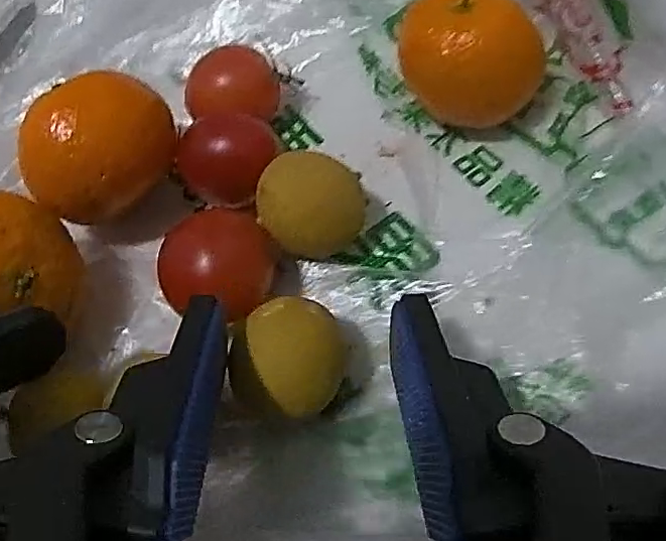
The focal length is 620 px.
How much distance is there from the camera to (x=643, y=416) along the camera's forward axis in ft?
0.39

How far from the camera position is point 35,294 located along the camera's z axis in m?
0.13

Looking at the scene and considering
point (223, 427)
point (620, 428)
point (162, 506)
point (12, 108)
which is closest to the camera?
point (162, 506)

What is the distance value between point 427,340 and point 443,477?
3.0 centimetres

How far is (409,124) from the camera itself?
0.17 m

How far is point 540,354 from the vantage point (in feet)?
0.43

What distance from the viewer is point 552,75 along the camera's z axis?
16.1 centimetres

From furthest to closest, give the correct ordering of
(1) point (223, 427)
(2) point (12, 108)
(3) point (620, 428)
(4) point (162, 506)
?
1. (2) point (12, 108)
2. (1) point (223, 427)
3. (3) point (620, 428)
4. (4) point (162, 506)

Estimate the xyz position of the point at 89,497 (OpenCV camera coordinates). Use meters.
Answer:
(-0.030, 0.030, 0.071)

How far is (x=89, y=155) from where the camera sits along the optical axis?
141 mm

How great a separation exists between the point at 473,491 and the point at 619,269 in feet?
0.26

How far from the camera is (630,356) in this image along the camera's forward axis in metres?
0.12

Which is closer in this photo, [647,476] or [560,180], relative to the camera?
[647,476]

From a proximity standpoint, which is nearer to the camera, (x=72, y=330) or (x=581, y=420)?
(x=581, y=420)

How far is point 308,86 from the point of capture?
0.19 meters

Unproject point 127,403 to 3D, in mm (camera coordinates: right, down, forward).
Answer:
(-30, 21, 89)

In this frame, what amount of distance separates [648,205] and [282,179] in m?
0.09

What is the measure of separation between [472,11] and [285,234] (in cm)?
7.3

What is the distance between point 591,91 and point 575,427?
0.09m

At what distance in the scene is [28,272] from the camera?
0.13m

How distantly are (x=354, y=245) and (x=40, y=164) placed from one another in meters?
0.08

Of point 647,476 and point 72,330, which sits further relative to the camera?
point 72,330

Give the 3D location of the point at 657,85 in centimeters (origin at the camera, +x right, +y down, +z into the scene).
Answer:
(8.4, -4.4, 13.8)
